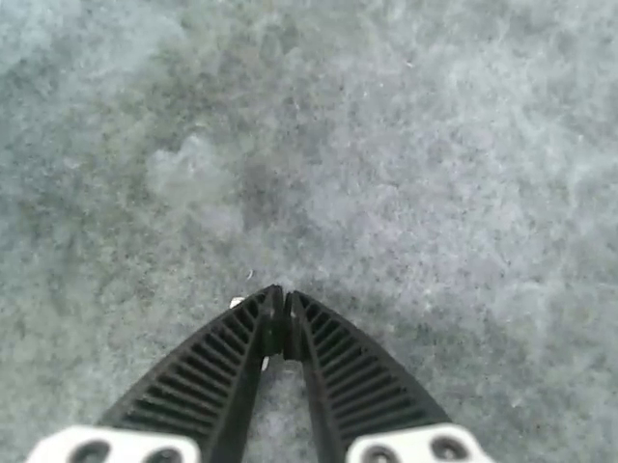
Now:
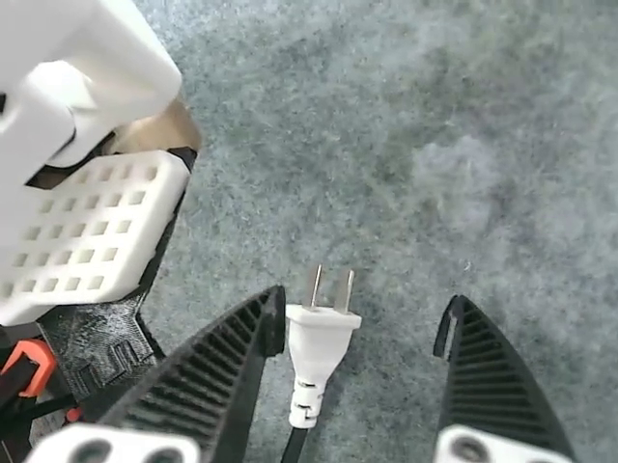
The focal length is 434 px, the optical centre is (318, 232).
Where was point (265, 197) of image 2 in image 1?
[12, 248]
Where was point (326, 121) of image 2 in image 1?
[67, 147]
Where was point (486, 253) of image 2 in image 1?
[266, 255]
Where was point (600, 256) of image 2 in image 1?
[376, 233]
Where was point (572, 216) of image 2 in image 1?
[341, 197]
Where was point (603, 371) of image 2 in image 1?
[404, 349]
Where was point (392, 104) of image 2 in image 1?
[135, 115]
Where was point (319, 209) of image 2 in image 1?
[79, 248]
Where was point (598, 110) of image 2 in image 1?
[343, 83]
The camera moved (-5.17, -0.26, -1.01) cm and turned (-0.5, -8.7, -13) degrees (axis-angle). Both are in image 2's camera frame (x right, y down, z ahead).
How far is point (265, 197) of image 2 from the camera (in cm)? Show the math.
Match in image 1: (12, 248)
Lens distortion: small
With the camera's turn undone = (12, 248) rotated by (0.5, 8.7, 13) degrees = (105, 187)
Parallax in x = 105 - 265 = -160 px
Pixels from centre = 105 - 318 = -213 px
Depth = (focal length * move right - pixels from centre * move ahead) / parallax = (434 * (-5.17) - (-213) * (-1.01)) / (-160) = (-2243.78 - 215.13) / (-160) = -2458.91 / (-160) = 15.4 cm
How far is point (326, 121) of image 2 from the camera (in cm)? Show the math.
Match in image 1: (67, 147)
Lens distortion: small
With the camera's turn undone = (67, 147) rotated by (0.5, 8.7, 13) degrees = (171, 105)
Parallax in x = 171 - 326 = -155 px
Pixels from centre = 171 - 318 = -147 px
Depth = (focal length * move right - pixels from centre * move ahead) / parallax = (434 * (-5.17) - (-147) * (-1.01)) / (-155) = (-2243.78 - 148.47) / (-155) = -2392.25 / (-155) = 15.4 cm
